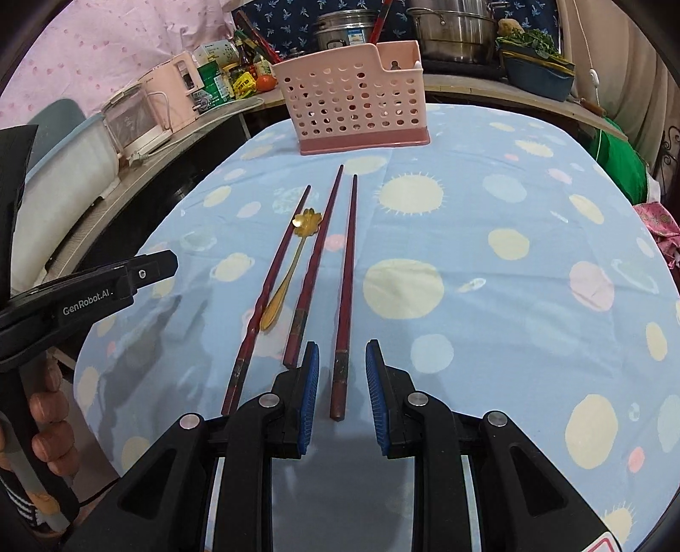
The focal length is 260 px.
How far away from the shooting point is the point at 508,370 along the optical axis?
12.0 cm

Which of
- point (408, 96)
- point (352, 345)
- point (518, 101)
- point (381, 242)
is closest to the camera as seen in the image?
point (352, 345)

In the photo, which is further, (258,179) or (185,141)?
(185,141)

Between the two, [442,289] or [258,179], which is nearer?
[442,289]

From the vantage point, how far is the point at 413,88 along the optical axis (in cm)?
24.2

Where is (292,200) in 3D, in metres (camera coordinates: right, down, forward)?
(-0.052, -0.091, 0.267)

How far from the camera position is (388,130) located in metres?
0.294

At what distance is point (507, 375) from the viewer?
0.389 feet

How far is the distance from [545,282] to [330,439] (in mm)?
172

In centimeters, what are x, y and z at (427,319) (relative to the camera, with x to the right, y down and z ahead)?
(5.2, 2.1, 15.2)

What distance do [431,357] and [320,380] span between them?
0.210 feet

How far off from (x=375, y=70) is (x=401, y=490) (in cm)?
37.4

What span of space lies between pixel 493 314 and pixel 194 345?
0.212m

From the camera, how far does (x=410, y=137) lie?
29.8cm

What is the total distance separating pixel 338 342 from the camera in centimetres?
15.4

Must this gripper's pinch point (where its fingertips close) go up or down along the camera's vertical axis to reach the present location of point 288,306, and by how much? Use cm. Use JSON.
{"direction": "up", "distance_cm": 2.2}

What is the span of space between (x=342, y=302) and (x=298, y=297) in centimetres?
3.3

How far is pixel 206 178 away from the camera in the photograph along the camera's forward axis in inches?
15.34

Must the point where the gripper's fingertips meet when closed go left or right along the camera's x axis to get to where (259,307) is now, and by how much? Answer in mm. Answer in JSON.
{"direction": "left", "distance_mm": 61}

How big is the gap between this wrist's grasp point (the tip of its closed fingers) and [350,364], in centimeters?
1.9

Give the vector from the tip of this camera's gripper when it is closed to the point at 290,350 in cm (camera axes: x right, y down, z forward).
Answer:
(-3.2, 0.3, 2.5)

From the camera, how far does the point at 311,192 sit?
10.55 inches

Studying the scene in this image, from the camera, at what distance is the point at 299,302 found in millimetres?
176

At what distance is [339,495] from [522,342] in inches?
5.19

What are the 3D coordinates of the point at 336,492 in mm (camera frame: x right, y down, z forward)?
(-3, 103, 102)

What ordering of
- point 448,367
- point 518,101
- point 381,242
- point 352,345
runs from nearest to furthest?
point 448,367 → point 352,345 → point 381,242 → point 518,101

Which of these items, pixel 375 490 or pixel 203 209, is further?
pixel 203 209
